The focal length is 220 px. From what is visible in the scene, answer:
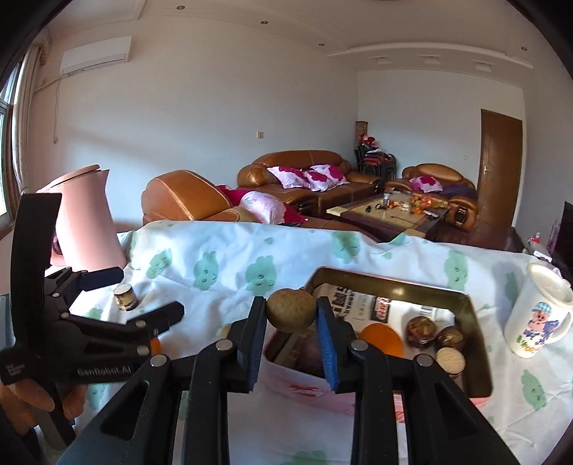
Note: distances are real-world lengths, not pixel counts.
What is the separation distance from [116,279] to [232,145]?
103.84 inches

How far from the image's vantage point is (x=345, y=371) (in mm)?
66

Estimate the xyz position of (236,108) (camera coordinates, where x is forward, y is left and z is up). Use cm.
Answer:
(227.8, 64.3, 170.3)

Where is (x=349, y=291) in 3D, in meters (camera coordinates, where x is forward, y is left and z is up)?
(0.269, -0.077, -0.057)

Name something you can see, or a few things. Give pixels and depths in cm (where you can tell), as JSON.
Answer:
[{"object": "orange", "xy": [381, 339], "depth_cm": 16.8}, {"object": "air conditioner", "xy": [95, 55]}, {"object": "brown fruit", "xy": [291, 309], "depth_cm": 10.9}, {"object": "cluttered coffee table", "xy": [390, 211], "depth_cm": 167.1}, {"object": "kettle", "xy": [86, 218]}, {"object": "box", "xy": [478, 343]}]

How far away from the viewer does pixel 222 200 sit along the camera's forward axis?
1200 millimetres

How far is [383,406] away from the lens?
0.046m

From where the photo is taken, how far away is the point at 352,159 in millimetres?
4092

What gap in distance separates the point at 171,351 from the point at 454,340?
302mm

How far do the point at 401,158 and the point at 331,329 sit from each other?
14.833ft

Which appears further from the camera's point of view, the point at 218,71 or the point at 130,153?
the point at 218,71

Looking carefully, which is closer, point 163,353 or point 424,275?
point 163,353

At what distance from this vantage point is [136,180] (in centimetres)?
178.3

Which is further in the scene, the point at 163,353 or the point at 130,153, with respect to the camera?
the point at 130,153

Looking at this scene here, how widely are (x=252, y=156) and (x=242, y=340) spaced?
2902 mm

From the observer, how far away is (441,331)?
18.5 cm

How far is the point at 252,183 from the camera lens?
2437 mm

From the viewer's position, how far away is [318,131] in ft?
10.888
